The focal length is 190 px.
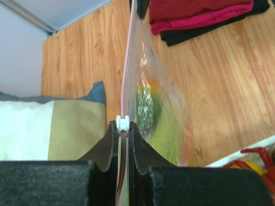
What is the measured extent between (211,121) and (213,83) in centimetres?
8.3

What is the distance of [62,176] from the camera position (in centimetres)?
3.1

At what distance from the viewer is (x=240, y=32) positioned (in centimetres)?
40.6

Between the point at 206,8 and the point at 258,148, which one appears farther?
the point at 206,8

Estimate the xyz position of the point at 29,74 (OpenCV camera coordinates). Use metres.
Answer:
(-0.385, -0.102, 0.637)

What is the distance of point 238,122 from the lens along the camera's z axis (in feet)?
1.206

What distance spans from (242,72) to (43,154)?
0.440 metres

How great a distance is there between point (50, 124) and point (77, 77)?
0.768 feet

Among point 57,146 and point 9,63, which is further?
point 9,63

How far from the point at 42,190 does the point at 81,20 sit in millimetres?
719

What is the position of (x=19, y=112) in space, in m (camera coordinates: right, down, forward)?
(-0.264, 0.021, 0.397)

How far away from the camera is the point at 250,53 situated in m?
0.388

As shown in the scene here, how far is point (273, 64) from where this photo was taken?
36.6 cm

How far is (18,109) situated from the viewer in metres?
0.401

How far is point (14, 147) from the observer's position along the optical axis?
362 millimetres

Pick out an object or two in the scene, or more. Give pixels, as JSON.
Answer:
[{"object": "zipper", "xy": [127, 64]}]

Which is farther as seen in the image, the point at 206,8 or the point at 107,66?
the point at 107,66

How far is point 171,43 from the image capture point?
0.464m
